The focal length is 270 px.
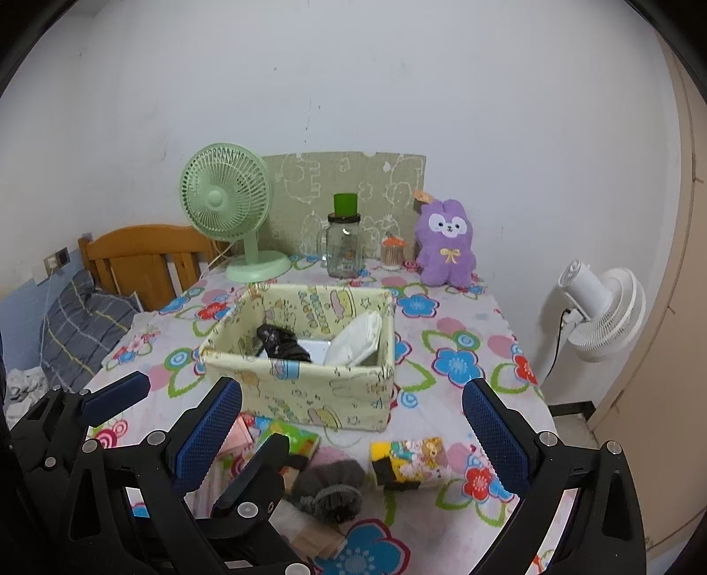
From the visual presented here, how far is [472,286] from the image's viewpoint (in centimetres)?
58.0

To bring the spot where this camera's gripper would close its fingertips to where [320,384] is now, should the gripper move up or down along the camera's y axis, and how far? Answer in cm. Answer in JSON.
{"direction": "down", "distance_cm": 3.7}

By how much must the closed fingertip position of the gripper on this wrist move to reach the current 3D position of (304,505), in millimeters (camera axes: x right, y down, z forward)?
(-42, 141, 59)

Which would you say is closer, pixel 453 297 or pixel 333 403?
pixel 333 403

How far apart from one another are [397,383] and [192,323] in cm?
38.3

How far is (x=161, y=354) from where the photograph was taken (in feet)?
1.22

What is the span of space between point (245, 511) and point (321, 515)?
0.15 m

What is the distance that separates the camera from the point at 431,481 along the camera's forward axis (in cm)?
20.1

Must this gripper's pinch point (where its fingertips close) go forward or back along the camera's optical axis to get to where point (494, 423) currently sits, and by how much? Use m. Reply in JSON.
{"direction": "back", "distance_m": 0.051}

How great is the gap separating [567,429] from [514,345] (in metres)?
1.07

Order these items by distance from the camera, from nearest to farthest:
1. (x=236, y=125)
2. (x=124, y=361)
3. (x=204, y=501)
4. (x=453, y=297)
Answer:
(x=204, y=501)
(x=124, y=361)
(x=453, y=297)
(x=236, y=125)

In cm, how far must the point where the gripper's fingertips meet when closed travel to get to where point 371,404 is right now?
13.6

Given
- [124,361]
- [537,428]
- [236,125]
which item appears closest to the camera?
[537,428]

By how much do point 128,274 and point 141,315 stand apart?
361mm

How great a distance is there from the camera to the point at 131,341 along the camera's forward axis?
0.39 metres

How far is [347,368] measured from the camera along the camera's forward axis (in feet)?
0.75

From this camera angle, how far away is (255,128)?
587 millimetres

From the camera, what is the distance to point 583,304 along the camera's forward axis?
512mm

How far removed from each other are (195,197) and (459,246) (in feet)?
1.88

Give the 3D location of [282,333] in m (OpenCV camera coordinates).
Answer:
(-0.094, 0.042, 0.362)

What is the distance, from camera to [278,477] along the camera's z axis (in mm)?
88

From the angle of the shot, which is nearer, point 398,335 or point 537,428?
point 537,428

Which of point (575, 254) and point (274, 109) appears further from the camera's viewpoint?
point (575, 254)

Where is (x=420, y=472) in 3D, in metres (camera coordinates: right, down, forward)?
(0.063, 0.154, 0.207)

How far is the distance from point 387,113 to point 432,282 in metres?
0.42

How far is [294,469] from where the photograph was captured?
0.701 feet

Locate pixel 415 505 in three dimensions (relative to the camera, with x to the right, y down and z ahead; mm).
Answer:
(60, 189, 197)
